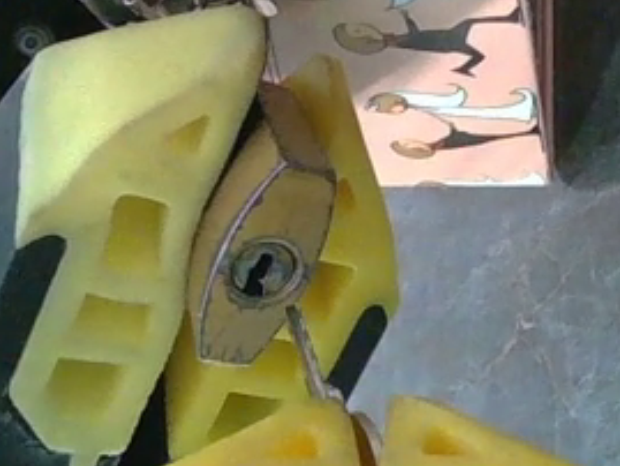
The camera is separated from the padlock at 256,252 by 11.3 centimeters.
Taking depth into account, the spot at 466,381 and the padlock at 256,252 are 20.8 centimeters apart.
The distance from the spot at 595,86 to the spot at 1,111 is 16.1 centimeters.
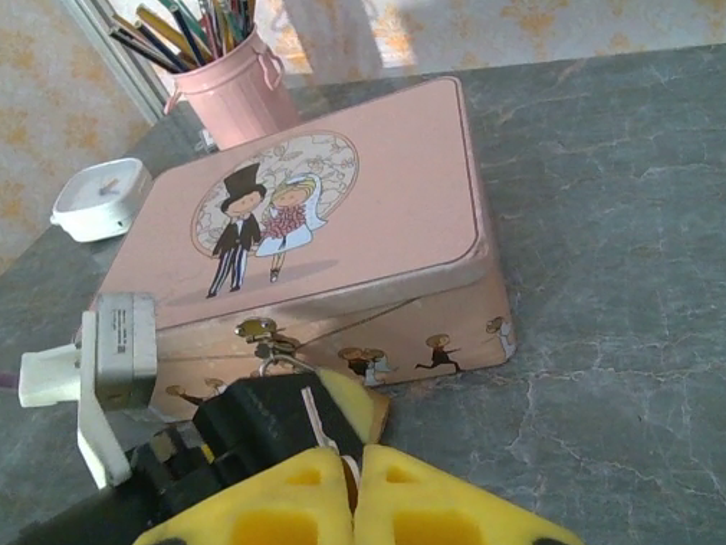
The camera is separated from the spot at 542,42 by 52.1 centimeters.
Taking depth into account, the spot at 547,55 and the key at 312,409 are 44.9 centimeters apart.
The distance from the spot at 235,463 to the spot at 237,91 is 39.2 centimeters.
